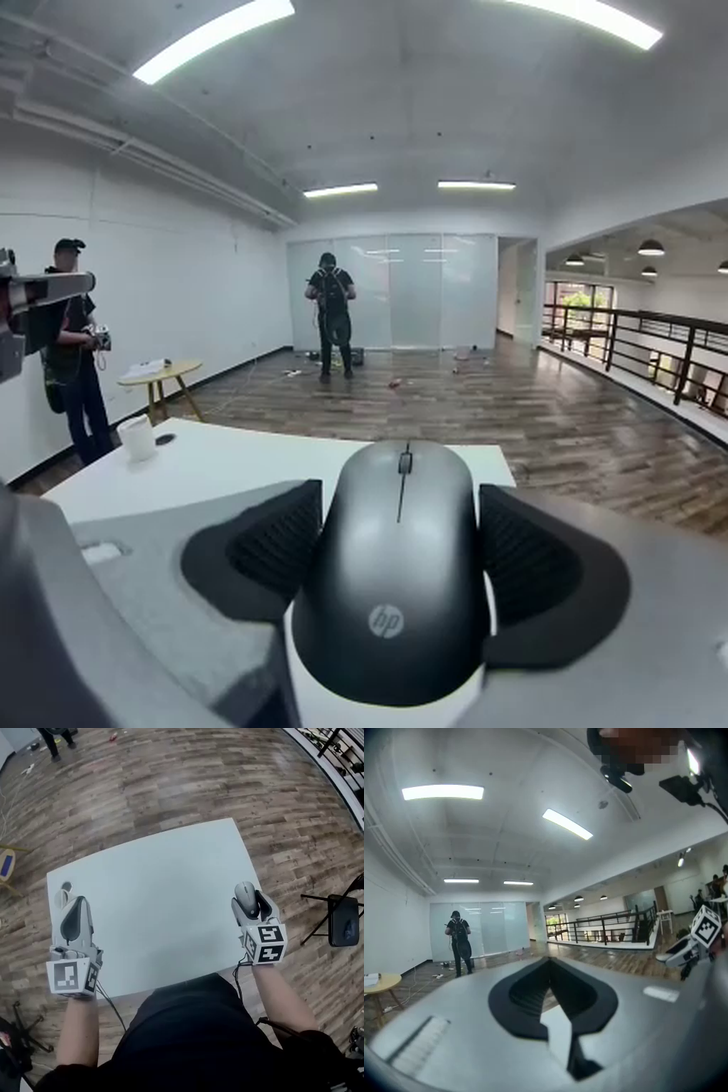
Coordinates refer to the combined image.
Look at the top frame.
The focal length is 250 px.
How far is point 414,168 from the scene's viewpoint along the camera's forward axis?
354.1cm

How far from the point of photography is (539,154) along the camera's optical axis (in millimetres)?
2504

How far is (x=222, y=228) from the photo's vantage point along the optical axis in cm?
320.2

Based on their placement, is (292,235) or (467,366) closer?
(467,366)

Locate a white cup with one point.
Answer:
(141, 438)

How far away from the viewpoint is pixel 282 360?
4.34 m

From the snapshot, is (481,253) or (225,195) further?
(481,253)

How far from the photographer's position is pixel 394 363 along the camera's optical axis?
12.424 ft

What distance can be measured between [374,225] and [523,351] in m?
3.50

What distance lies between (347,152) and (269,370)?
3455 mm

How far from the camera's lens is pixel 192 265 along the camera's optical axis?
2.83m

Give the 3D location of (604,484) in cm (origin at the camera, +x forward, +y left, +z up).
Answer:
(93.8, -132.2, -67.6)

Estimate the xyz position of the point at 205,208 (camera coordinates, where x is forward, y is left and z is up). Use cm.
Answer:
(284.4, 215.6, 207.2)

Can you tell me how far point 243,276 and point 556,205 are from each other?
5271 mm

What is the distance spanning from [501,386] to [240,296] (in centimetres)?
386.3

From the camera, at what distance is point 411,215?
4001mm

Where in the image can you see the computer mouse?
(393,585)

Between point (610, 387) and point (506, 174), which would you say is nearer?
point (610, 387)

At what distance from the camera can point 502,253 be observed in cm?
491.3
